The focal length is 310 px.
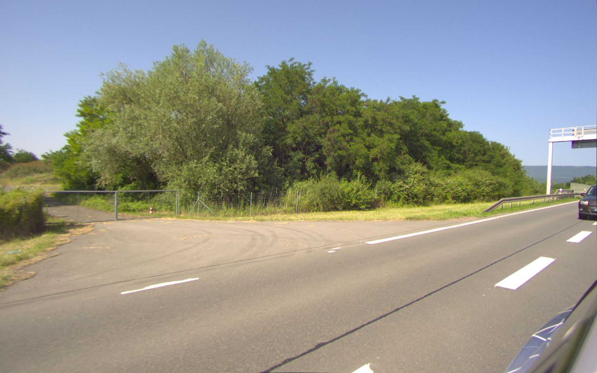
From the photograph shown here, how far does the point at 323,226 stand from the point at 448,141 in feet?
106

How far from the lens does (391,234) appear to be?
9.49 metres

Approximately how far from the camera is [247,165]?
2046cm

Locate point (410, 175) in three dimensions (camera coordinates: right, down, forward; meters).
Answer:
(11.10, -0.71, 29.42)

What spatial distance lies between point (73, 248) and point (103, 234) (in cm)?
322

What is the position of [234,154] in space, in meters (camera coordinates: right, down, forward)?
(-3.86, -1.79, 19.98)

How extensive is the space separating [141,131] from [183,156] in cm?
326

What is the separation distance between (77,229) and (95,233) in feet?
6.65

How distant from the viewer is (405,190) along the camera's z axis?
2746 cm

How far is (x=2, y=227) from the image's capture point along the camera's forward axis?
1074 centimetres

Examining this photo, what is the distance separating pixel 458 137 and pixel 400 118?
33.4 ft

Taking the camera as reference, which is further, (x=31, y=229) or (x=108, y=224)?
(x=108, y=224)

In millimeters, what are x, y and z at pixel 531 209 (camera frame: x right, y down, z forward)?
(14628, 1608, 19015)

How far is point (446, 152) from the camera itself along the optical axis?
1460 inches

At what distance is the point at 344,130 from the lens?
26791 mm

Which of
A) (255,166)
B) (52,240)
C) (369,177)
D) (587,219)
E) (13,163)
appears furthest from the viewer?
(13,163)

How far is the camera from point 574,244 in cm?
803

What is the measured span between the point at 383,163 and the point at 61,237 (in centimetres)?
2289

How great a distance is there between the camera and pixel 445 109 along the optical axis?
37696 mm

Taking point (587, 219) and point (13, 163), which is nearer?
point (587, 219)

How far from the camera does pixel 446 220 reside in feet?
43.8

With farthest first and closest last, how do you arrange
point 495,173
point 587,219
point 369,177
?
point 495,173
point 369,177
point 587,219
